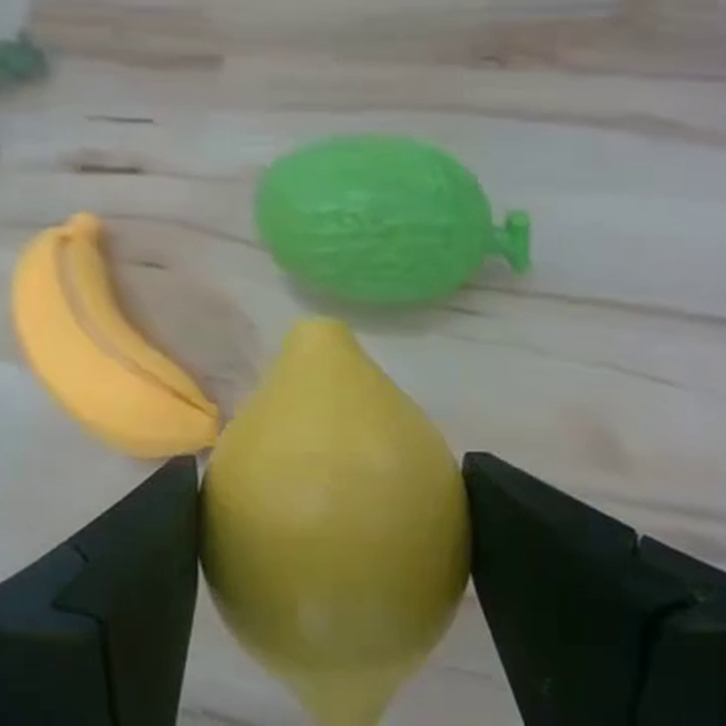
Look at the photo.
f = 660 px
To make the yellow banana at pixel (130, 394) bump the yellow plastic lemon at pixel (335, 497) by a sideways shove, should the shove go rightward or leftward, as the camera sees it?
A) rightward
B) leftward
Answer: A
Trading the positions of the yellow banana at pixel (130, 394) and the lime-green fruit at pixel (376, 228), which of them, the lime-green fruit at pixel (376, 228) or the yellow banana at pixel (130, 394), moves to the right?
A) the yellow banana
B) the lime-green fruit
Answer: A
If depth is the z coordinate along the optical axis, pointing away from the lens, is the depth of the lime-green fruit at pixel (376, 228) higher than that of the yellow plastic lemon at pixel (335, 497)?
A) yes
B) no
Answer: A
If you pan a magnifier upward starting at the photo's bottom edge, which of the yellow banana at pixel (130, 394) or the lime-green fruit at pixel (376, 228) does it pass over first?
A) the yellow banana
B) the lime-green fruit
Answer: A
